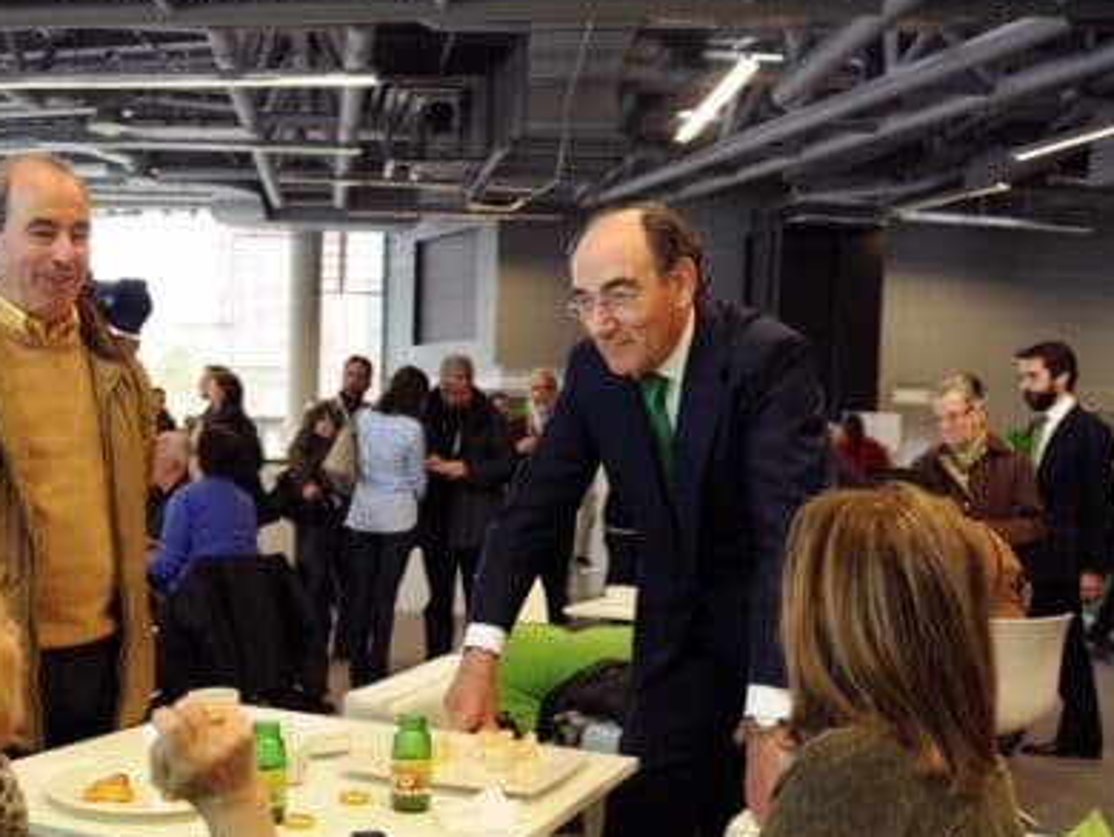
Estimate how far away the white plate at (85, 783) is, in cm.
223.5
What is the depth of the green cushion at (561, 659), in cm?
397.9
